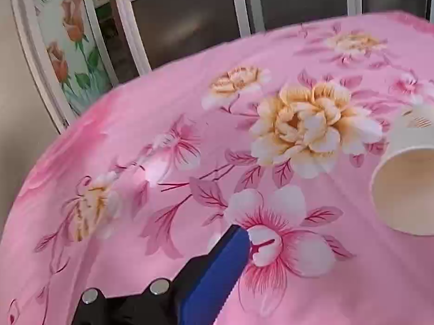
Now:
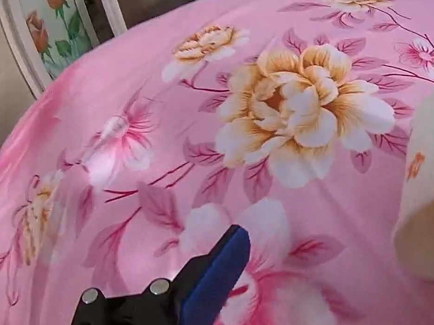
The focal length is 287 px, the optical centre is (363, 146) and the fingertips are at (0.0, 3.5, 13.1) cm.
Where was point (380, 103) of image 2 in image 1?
[372, 122]
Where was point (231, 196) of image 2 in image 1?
[264, 184]
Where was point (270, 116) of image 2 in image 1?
[291, 133]
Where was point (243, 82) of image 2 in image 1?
[269, 109]
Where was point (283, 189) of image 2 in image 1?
[301, 179]
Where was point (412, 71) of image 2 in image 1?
[398, 98]
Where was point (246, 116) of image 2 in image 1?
[273, 133]
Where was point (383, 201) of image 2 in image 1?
[371, 185]
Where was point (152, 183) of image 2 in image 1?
[201, 178]
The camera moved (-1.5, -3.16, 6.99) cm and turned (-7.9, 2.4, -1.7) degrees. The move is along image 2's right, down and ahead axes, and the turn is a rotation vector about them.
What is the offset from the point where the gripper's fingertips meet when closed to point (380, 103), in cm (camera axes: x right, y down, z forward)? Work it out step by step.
Match in image 1: (372, 122)
Lens distortion: small
With the camera's turn undone = (372, 122) rotated by (7.9, -2.4, 1.7) degrees = (361, 82)
Disparity in y = 82 - 103 = -21 px
Pixels from centre = 82 - 146 = -64 px
Depth = (focal length * move down - pixels from centre * move ahead) / disparity = (287 * (-3.16) - (-64) * 6.99) / (-21) = (-906.92 - (-447.36)) / (-21) = -459.56 / (-21) = 21.9 cm
Right of the camera = (x - centre x) * depth / focal length = (380 - 363) * 21.9 / 287 = 1.3 cm
Down from the camera = (y - centre y) * depth / focal length = (103 - 146) * 21.9 / 287 = -3.3 cm
Offset = (right, down, depth) - fingertips = (1.3, -3.3, 21.9) - (0.0, 3.5, 13.1) = (1.3, -6.8, 8.8) cm
Between the fingers? no
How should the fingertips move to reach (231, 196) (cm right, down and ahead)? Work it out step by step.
Match in image 1: (264, 184)
Lens distortion: noticeable, but triangulation still works here
With the camera's turn undone = (264, 184) rotated by (7.9, -2.4, 1.7) degrees = (251, 141)
Disparity in y = 141 - 196 = -55 px
Pixels from centre = 141 - 146 = -5 px
Depth = (focal length * move down - pixels from centre * move ahead) / disparity = (287 * (-3.16) - (-5) * 6.99) / (-55) = (-906.92 - (-34.95)) / (-55) = -871.97 / (-55) = 15.9 cm
Right of the camera ≈ -8.0 cm
Down from the camera ≈ 3.0 cm
Offset = (right, down, depth) - fingertips = (-8.0, 3.0, 15.9) - (0.0, 3.5, 13.1) = (-8.0, -0.5, 2.8) cm
Between the fingers? no
